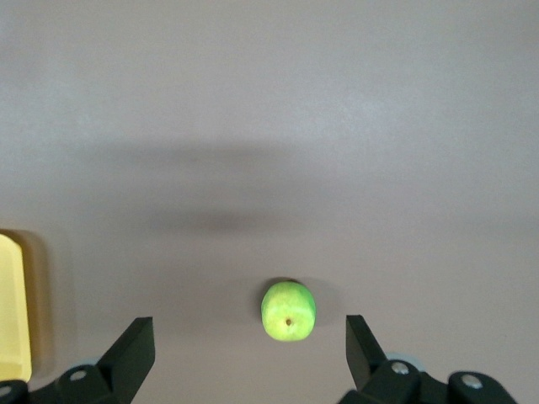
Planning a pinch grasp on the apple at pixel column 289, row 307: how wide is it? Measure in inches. 3.0 inches
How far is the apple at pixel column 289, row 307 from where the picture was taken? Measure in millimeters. 443 millimeters
